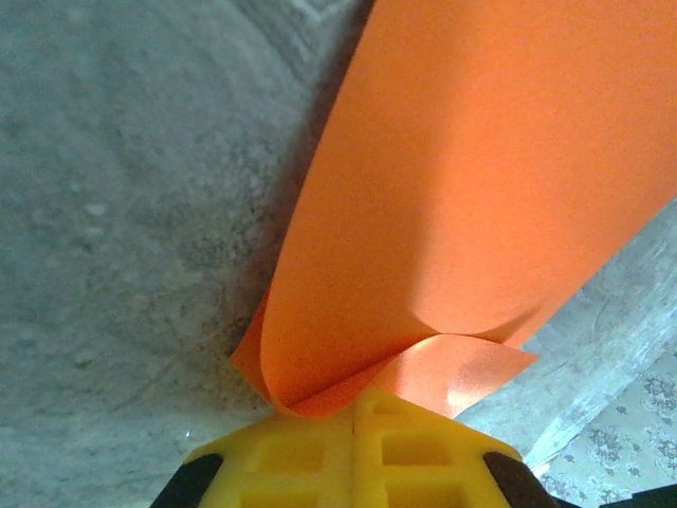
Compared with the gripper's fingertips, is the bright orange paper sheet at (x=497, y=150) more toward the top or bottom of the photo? The bright orange paper sheet at (x=497, y=150) is closer to the top edge than the gripper's fingertips.
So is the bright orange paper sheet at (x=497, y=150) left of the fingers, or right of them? Looks like right.
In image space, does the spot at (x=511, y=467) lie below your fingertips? Yes.
